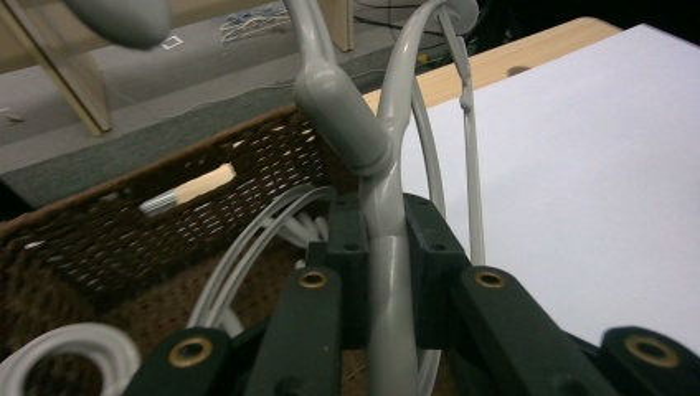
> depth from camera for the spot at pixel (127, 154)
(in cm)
145.3 centimeters
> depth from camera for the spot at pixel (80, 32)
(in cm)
126.7 centimeters
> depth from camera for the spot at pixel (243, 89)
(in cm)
171.4 centimeters
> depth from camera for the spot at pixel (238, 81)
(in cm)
176.0 centimeters
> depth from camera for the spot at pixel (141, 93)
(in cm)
171.9 centimeters
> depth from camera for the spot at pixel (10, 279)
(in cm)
23.5 centimeters
